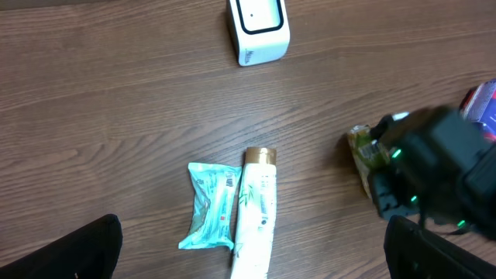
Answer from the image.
<question>How far must the end effector move forward until its tips are level with the white tube at x=259, y=190?</question>
<answer>0.229 m</answer>
<question>How far left/right must the TCP travel to sit in line with the white tube at x=259, y=190?</question>
<answer>0.015 m to the right</answer>
<question>How far should the end effector advance along its axis to be level with the teal packet at x=214, y=177?</question>
<answer>0.246 m</answer>
<question>L/R offset to the teal packet at x=214, y=177 from the tips?</question>
<answer>0.053 m to the left</answer>
